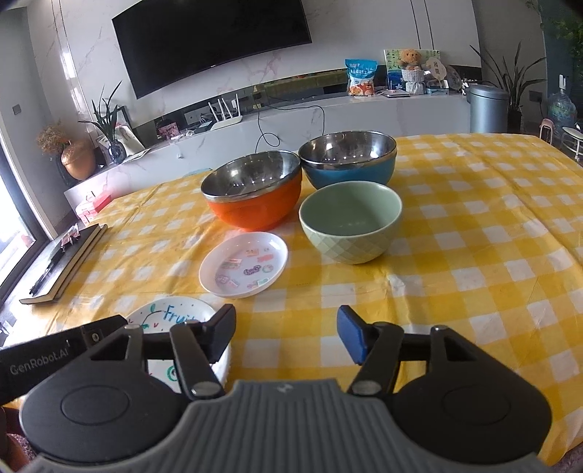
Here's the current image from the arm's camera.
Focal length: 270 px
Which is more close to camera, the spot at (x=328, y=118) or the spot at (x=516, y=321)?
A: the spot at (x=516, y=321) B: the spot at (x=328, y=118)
A
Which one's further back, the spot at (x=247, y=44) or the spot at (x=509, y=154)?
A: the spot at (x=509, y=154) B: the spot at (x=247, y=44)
B
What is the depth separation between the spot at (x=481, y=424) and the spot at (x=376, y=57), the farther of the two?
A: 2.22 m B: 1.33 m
B
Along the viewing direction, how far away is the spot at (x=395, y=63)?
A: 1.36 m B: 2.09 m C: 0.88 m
A
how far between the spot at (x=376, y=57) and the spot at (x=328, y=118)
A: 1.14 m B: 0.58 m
B
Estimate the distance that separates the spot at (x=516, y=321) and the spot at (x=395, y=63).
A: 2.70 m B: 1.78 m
B
